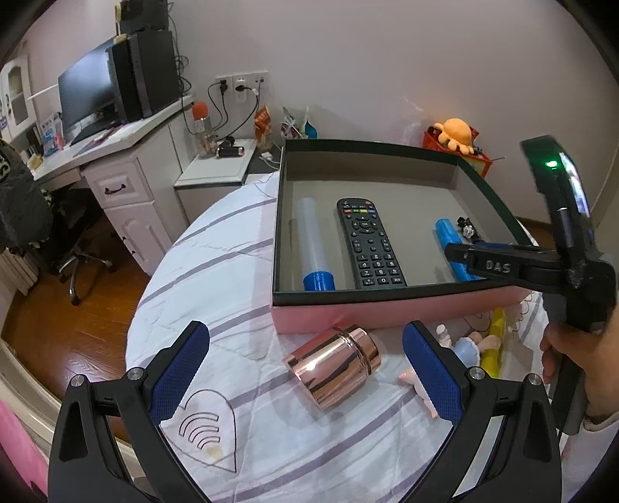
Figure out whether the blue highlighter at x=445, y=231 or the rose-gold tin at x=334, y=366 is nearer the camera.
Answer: the rose-gold tin
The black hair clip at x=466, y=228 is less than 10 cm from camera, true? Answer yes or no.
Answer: no
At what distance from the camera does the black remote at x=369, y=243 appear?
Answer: 22.1 cm
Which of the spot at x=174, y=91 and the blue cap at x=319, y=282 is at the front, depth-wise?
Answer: the blue cap at x=319, y=282
